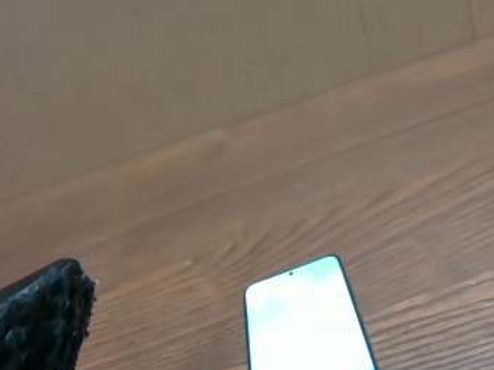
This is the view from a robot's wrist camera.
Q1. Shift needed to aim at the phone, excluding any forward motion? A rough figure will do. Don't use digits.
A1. One centimetre to the left, then eighteen centimetres down.

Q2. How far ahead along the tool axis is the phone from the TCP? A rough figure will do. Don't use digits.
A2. Fourteen centimetres.

